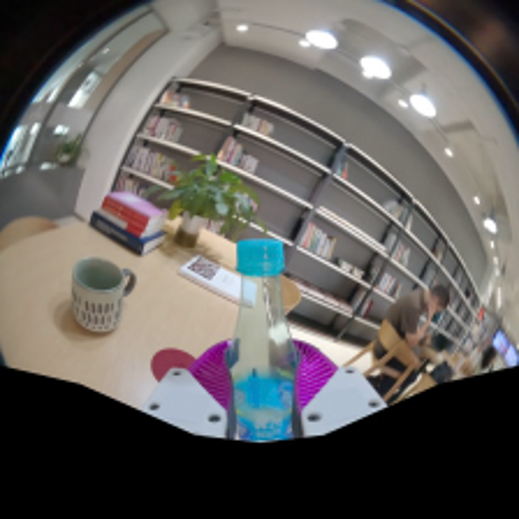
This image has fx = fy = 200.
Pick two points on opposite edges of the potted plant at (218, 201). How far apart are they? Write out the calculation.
True size ≈ 30.8 cm
Edge pixels: (179, 229), (242, 185)
Apparent size = √((242 − 179)² + (229 − 185)²) = 77 px
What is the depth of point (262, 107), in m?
1.779
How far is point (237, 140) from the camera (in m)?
1.939
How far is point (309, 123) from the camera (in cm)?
171.4
